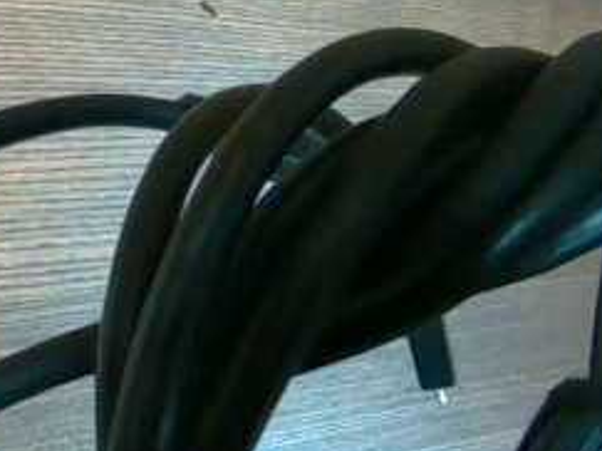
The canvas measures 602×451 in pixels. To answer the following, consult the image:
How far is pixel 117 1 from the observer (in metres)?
0.241

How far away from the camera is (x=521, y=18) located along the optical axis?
1.206 ft

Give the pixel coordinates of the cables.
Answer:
(412, 144)

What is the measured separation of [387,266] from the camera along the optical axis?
0.086 metres

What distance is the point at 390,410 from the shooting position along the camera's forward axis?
336 mm

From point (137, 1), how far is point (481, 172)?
0.184 m

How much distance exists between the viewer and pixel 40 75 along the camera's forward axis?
226mm

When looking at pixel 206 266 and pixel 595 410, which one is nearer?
pixel 206 266

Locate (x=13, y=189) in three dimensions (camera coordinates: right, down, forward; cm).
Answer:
(-8.4, -1.0, 22.4)

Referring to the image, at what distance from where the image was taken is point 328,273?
0.260ft

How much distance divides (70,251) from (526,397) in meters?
0.243

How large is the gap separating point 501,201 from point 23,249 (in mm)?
174

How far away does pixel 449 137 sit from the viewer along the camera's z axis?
0.294 ft

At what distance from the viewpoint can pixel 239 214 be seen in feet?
0.252

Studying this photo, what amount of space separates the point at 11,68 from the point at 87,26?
0.028m

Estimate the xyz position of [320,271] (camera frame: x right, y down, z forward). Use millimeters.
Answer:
(2, 4, 79)
